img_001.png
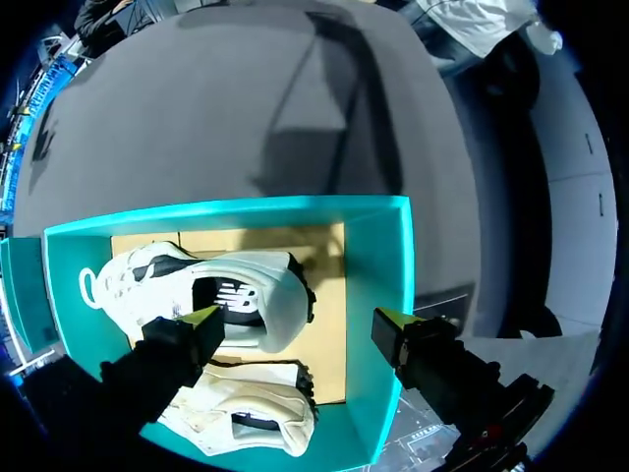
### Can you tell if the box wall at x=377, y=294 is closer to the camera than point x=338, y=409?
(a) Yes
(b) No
(a)

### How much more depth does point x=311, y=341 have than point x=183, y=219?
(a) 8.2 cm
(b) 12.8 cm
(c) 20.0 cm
(b)

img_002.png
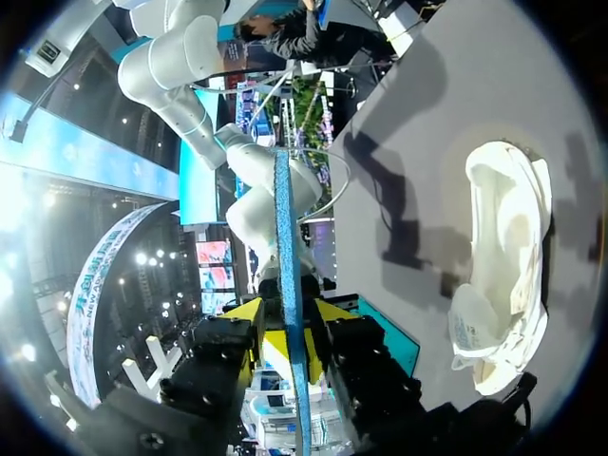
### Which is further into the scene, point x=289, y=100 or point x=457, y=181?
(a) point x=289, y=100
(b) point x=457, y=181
(a)

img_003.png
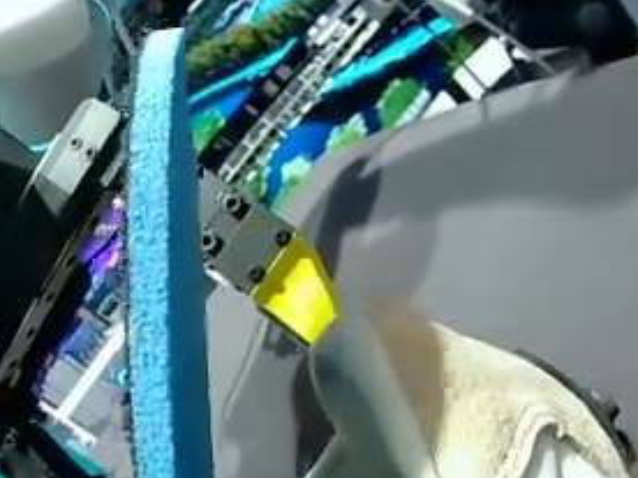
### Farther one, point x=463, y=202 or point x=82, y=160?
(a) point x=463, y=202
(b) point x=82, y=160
(a)

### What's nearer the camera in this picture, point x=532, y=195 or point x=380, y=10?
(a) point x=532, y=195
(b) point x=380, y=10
(a)

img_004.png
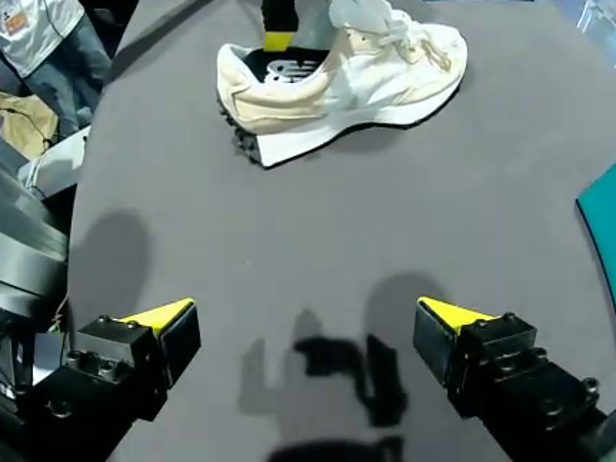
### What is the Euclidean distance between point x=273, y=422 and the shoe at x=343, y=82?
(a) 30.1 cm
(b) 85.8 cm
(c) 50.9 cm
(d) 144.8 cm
(a)

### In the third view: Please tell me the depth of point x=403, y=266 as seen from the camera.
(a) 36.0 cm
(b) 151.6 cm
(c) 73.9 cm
(a)

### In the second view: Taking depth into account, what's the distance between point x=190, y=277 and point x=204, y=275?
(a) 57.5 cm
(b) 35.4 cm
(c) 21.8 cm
(a)

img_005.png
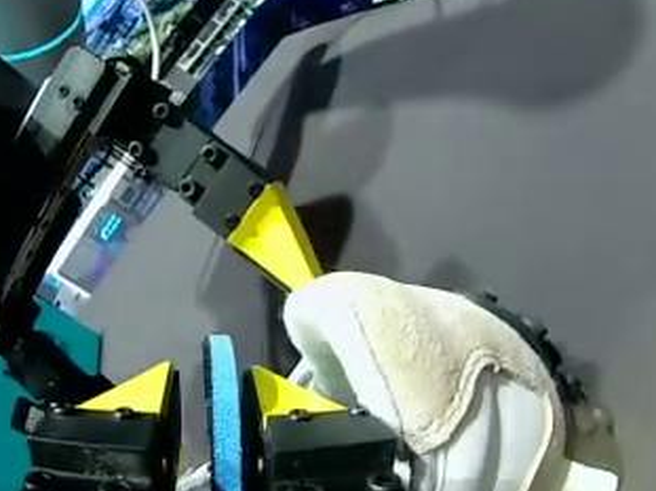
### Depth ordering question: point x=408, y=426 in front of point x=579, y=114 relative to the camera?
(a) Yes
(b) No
(a)

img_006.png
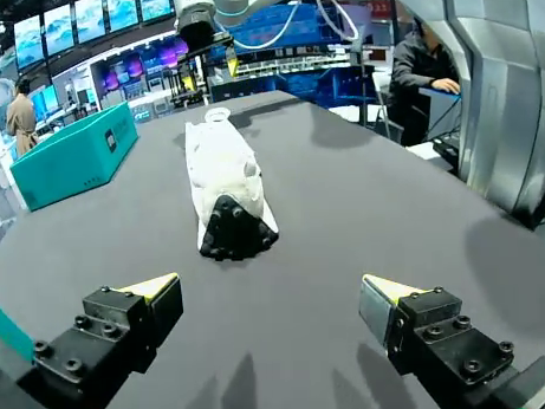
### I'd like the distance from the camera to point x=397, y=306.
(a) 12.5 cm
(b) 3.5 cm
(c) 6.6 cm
(c)

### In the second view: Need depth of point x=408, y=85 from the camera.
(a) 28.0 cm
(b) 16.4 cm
(a)

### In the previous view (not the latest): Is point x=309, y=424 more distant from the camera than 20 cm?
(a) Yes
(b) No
(b)

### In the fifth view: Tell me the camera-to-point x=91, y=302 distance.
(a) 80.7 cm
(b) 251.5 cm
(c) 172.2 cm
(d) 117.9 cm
(a)

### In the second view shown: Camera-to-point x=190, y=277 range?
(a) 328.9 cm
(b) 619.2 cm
(b)

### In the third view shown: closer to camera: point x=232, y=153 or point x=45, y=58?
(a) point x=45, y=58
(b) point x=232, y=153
(a)

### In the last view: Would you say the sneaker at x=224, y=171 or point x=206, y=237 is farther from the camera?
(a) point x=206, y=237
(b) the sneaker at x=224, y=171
(a)

